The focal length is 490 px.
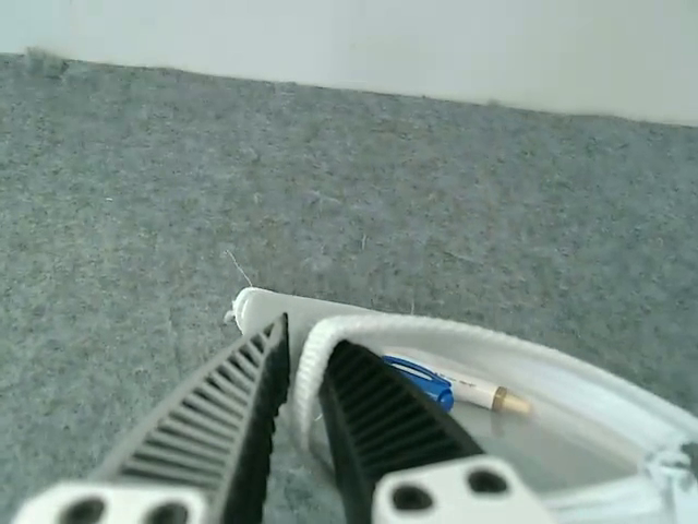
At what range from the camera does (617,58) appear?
1.344ft

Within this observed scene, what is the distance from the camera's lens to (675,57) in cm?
41.0

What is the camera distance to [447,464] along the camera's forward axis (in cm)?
8.2

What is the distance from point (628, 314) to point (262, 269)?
0.820 ft

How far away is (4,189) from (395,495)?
36.7cm

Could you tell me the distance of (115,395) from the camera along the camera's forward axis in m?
0.273

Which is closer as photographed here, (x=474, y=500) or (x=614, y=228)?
(x=474, y=500)

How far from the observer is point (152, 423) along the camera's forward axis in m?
0.092

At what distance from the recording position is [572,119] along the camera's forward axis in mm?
443

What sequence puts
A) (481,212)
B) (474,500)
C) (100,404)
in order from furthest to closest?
(481,212), (100,404), (474,500)

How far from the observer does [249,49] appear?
0.400 metres

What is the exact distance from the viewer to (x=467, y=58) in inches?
16.10

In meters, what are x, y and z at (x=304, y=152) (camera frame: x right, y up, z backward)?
(-0.034, 0.090, -0.384)

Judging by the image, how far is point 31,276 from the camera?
30.5 cm

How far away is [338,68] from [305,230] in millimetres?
159

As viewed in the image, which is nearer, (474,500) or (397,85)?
(474,500)

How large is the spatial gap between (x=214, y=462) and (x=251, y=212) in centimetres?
27.7

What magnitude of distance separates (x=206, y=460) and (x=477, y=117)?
1.326 feet

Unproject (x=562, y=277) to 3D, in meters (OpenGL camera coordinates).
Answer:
(0.149, -0.007, -0.346)

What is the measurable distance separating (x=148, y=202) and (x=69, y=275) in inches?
2.78

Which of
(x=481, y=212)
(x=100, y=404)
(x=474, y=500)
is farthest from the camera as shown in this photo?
(x=481, y=212)

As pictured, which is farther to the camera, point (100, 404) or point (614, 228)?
point (614, 228)

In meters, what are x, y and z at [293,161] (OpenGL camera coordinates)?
(-0.042, 0.082, -0.378)
